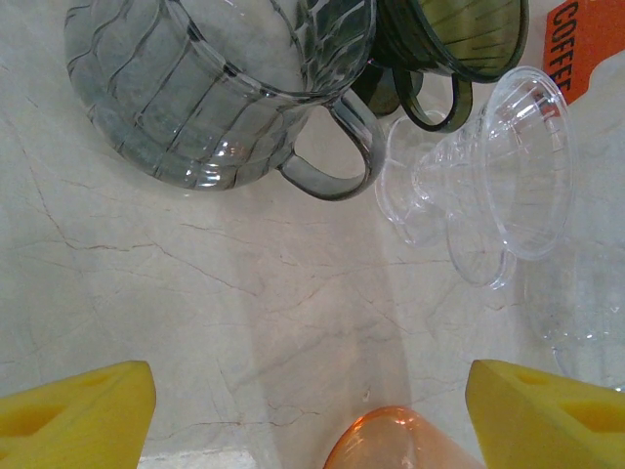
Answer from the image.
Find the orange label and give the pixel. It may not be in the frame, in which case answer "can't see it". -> (x=586, y=39)
